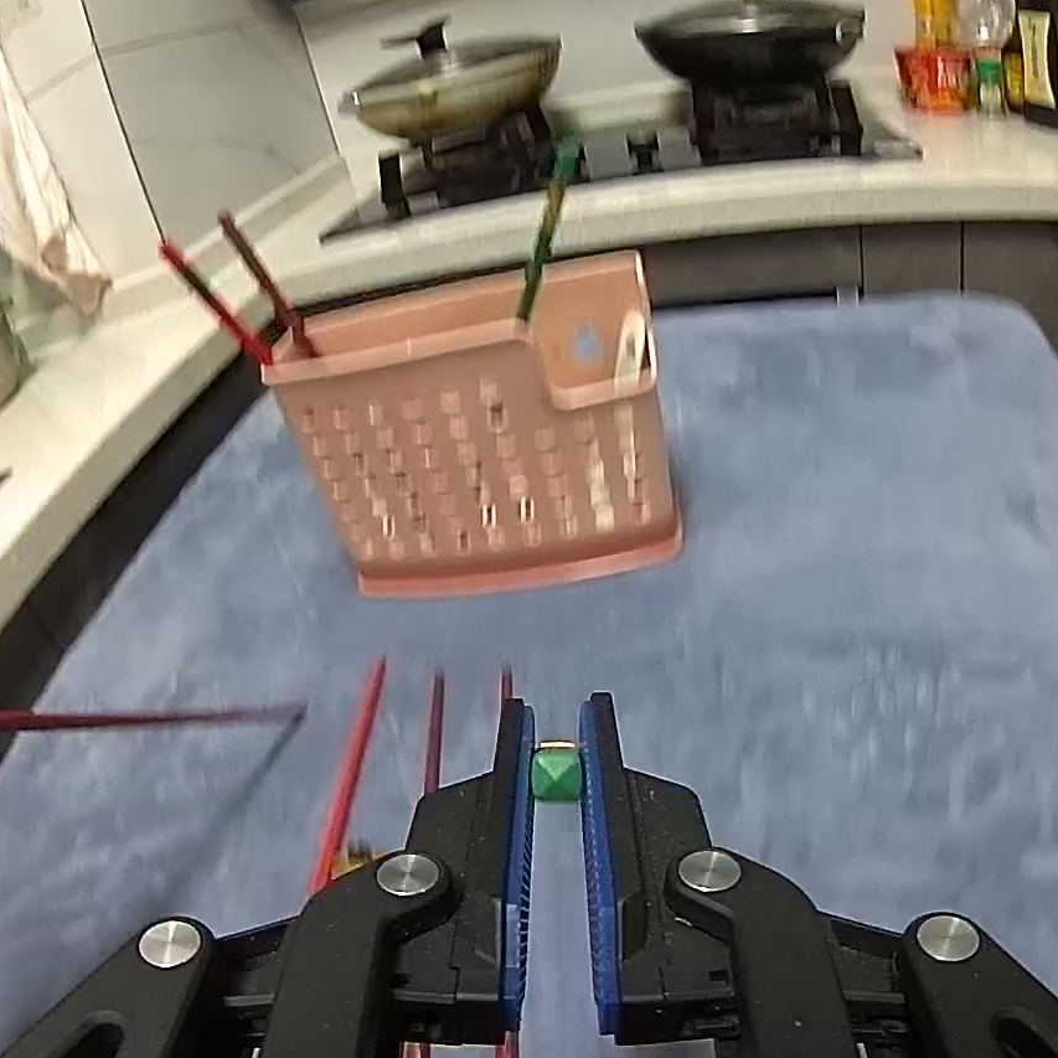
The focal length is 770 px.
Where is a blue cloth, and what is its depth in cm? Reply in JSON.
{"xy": [929, 655], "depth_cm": 31.8}
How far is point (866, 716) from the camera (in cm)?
30.4
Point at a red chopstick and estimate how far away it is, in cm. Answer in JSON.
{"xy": [254, 347], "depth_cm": 34.8}
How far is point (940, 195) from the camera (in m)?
0.68
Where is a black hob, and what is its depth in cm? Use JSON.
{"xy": [743, 123], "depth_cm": 91.8}
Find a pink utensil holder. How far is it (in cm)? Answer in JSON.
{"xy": [475, 448], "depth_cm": 36.3}
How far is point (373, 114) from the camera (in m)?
0.91
